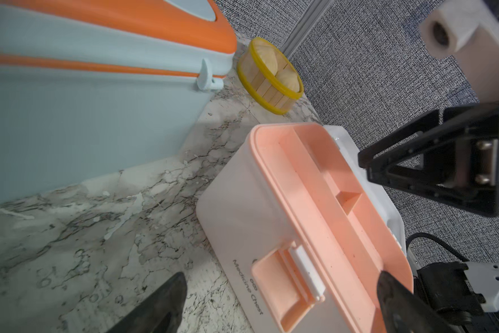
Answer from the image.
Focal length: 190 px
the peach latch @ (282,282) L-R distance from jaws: Right: 3 mm.
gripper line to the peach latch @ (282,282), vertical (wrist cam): Down: 23 mm.
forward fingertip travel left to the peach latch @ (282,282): 15 mm.
